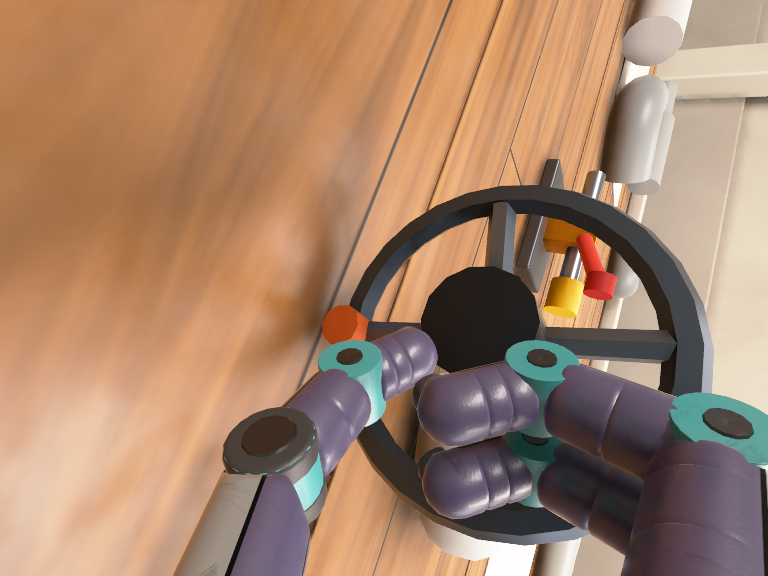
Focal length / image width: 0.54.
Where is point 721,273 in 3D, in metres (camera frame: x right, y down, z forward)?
(1.236, -0.053, 1.569)

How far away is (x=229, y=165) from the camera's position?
0.128 meters

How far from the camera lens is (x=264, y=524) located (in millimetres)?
64

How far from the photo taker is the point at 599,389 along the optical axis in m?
0.073

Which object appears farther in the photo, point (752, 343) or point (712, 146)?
point (712, 146)

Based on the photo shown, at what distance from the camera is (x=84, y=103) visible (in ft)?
0.309

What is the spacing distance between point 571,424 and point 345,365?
4.9 cm

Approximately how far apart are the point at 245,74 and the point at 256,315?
76 millimetres

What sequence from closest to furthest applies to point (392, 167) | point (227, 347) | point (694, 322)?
point (694, 322) → point (227, 347) → point (392, 167)

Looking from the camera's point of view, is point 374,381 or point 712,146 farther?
point 712,146

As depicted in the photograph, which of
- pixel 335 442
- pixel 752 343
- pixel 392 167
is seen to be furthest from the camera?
pixel 752 343

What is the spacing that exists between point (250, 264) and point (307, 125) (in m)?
0.053

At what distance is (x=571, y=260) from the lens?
40.7 centimetres

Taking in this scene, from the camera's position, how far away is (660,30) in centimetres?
67.3

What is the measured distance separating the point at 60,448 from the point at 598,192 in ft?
1.483

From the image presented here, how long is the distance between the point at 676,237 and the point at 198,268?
6.303 ft

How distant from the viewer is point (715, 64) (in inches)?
66.32

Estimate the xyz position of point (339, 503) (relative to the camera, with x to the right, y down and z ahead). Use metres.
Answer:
(-0.023, 0.110, 0.218)

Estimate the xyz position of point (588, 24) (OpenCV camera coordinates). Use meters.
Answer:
(0.232, -0.299, 0.485)

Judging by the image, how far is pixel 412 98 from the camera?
0.674 feet

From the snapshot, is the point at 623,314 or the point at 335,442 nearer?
the point at 335,442

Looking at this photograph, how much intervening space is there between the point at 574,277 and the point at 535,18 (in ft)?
0.722

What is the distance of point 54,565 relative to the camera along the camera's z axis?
107mm
